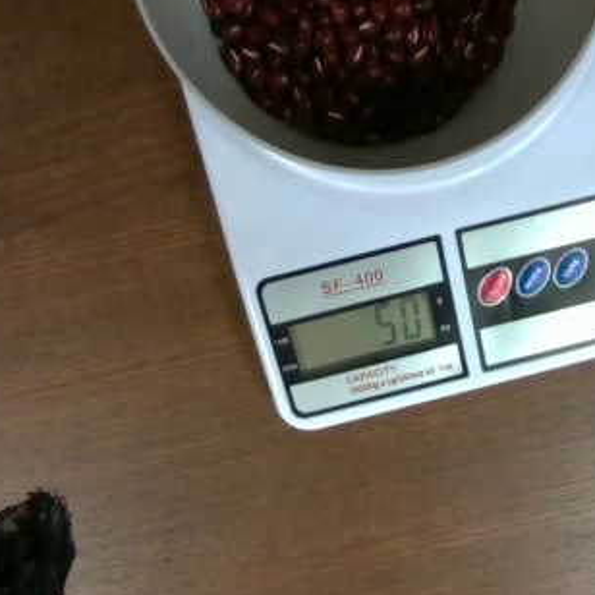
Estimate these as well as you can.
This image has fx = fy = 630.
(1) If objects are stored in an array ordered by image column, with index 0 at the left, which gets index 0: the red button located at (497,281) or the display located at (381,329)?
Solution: The display.
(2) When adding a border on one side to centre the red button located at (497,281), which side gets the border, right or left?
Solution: Right.
